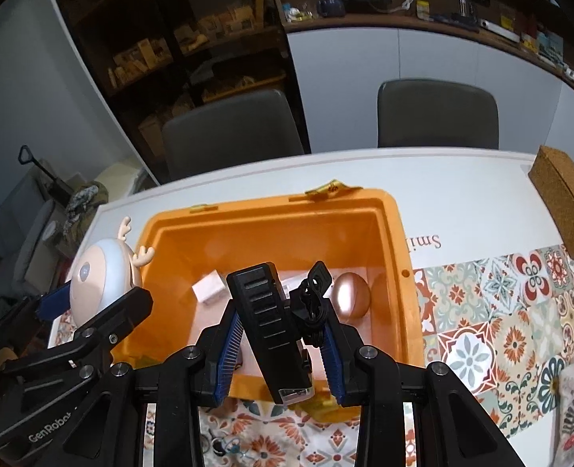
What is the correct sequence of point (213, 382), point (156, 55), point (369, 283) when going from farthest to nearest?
point (156, 55), point (369, 283), point (213, 382)

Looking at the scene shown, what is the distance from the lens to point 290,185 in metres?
0.48

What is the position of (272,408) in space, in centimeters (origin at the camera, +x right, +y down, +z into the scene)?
(-1.6, 22.2, 25.4)

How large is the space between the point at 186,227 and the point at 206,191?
0.880 ft

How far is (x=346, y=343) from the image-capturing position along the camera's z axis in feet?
0.26

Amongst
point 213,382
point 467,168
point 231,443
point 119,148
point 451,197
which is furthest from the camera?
point 119,148

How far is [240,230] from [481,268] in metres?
0.37

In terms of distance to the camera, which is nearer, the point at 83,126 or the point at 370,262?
the point at 370,262

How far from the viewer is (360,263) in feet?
1.06

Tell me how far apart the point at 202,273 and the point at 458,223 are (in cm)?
44.7

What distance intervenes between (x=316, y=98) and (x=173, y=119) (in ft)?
1.70

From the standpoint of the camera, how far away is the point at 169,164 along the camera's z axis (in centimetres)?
64.8

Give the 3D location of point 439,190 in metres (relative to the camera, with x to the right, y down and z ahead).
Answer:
(0.296, -0.086, 0.405)

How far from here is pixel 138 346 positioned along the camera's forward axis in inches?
8.57

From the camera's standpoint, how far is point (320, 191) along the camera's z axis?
0.760 feet

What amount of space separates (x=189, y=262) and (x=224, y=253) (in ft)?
0.22

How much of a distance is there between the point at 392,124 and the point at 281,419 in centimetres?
59.4

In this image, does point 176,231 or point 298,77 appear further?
point 298,77

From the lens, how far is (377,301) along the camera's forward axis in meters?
0.25

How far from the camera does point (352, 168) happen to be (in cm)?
48.2

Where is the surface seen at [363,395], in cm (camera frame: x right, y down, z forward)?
(2.4, 4.8, 6.0)

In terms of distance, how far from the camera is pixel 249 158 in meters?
0.64

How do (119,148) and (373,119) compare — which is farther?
(119,148)
